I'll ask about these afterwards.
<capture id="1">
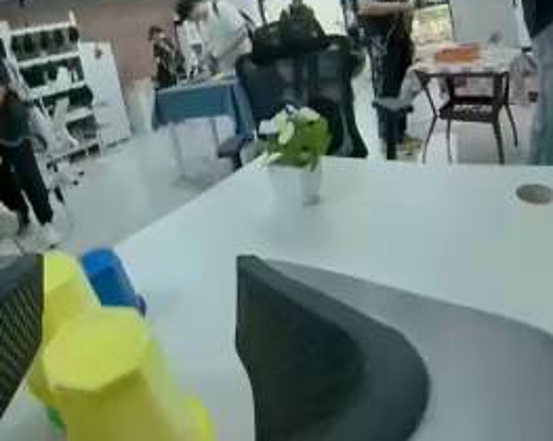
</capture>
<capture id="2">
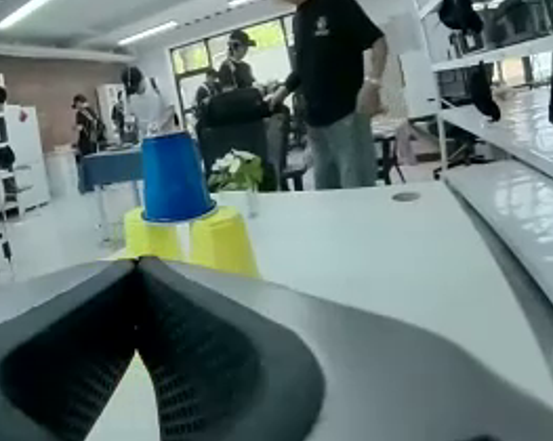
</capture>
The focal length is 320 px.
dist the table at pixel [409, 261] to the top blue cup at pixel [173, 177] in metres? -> ~0.37 m
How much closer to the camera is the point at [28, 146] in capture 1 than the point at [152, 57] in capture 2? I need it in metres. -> 3.01 m
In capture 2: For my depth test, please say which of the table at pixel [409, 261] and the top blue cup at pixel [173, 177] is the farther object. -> the table
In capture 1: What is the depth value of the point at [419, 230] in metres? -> ~0.45 m
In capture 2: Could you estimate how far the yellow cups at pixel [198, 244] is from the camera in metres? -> ~0.29 m
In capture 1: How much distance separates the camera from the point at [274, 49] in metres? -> ~1.29 m
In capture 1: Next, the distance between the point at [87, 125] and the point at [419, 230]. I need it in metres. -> ~4.12 m
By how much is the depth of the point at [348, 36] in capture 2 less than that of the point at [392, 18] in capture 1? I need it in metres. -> 0.54 m
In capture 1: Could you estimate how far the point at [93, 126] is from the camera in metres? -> ~3.55 m
